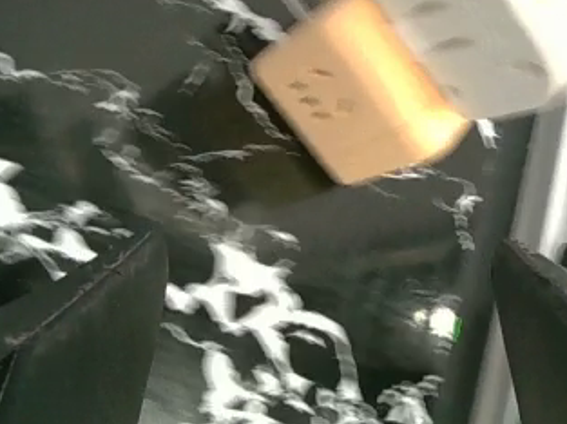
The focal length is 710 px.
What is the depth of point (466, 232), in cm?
30.6
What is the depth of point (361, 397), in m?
0.257
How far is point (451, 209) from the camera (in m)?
0.304
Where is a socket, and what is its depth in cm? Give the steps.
Pixel: (343, 80)
Endpoints: (300, 23), (413, 165)
Span in the image = √((413 - 300)² + (165 - 23)²) = 181 px
Actual span ≈ 5.8 cm
Depth = focal length · actual span / span in the image = 710 · 5.8 / 181 = 22.8 cm
